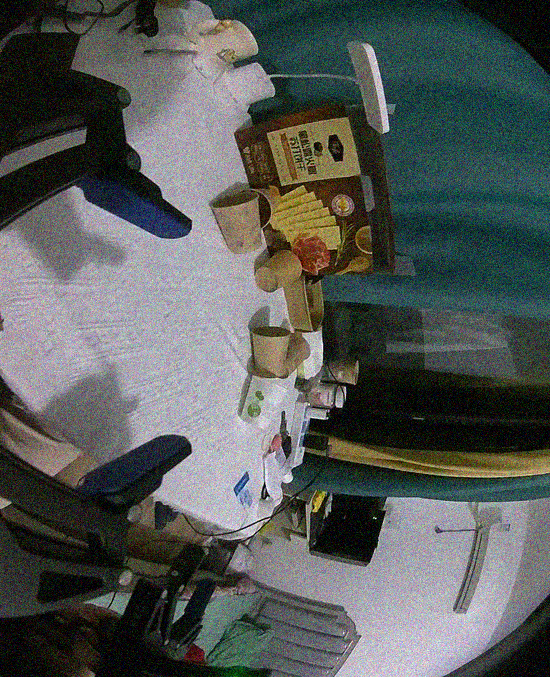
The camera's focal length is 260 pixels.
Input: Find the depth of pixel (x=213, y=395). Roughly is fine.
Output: The camera is 40 centimetres from pixel (x=213, y=395).
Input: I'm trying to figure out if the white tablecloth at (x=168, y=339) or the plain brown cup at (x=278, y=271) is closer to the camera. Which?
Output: The closer one is the white tablecloth.
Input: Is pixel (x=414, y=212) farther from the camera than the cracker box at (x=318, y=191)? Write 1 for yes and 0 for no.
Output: 1
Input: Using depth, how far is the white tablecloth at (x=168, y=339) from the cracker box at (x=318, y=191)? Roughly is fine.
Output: It comes to 36 centimetres.
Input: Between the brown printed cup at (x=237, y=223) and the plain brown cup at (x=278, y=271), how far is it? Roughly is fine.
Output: Straight line: 15 centimetres.
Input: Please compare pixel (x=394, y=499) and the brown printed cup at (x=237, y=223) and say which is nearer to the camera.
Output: The brown printed cup at (x=237, y=223) is nearer.
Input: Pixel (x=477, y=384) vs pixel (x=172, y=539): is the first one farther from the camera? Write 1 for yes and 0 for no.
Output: 0
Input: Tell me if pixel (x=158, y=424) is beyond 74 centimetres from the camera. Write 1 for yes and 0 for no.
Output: 0
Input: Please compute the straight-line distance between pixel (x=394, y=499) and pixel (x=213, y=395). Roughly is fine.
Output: Around 214 centimetres.
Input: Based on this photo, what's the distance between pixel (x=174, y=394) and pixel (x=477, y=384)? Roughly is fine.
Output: Approximately 145 centimetres.
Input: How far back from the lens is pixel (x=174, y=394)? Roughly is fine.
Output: The depth is 33 centimetres.
